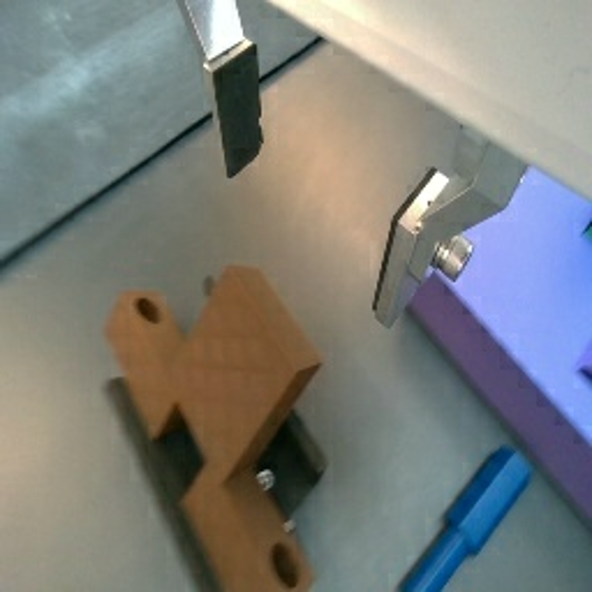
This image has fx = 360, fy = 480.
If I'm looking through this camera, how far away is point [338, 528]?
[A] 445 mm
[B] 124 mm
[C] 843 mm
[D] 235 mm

D

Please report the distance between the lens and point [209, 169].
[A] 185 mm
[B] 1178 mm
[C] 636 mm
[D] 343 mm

D

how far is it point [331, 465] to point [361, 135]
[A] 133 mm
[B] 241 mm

B

